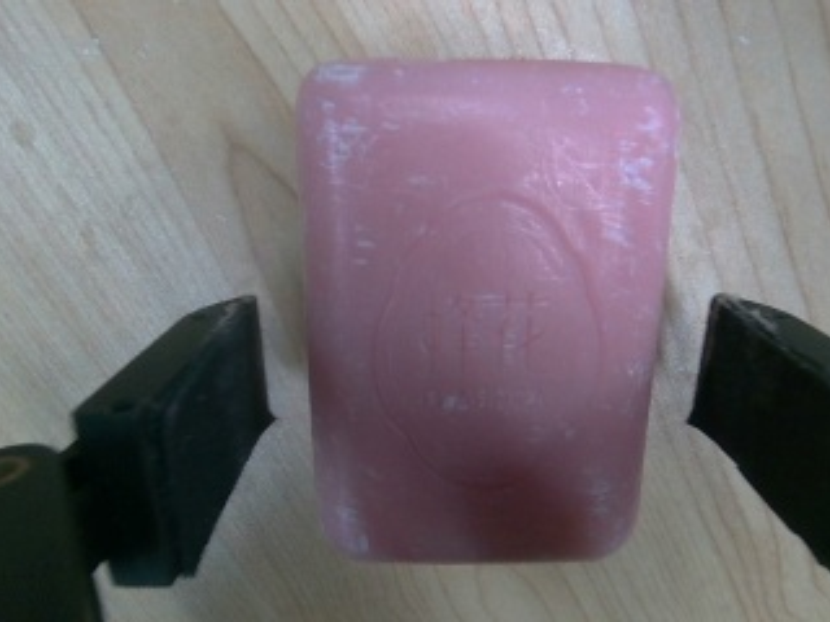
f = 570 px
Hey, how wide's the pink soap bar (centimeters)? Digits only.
4.5

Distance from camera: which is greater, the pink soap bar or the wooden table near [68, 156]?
wooden table

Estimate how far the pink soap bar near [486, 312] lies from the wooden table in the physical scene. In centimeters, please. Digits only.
7.9

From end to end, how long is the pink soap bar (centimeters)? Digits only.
6.6

